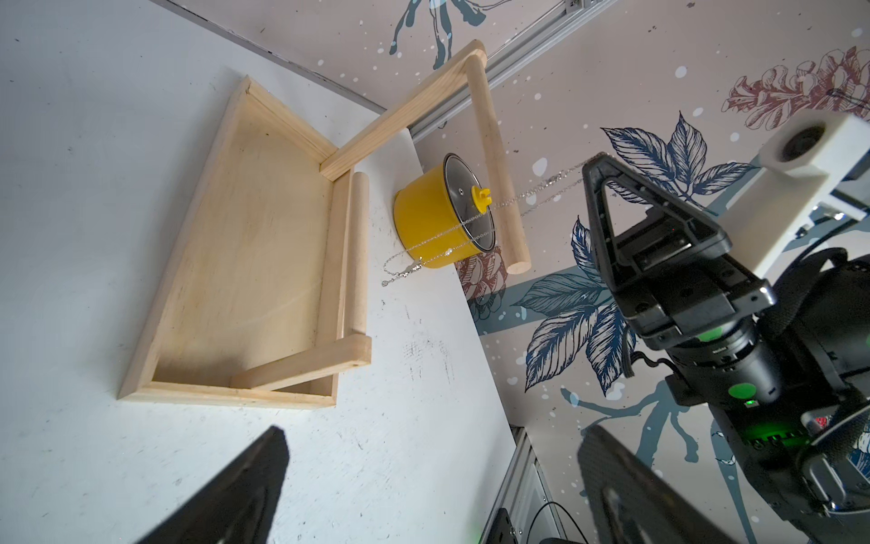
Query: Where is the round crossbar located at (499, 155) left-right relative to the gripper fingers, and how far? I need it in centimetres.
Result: right 5.3 cm
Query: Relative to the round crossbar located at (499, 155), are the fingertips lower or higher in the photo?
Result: lower
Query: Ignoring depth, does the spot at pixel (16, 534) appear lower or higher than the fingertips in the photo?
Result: lower
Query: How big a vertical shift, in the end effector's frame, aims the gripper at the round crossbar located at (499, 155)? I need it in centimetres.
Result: up 5.1 cm
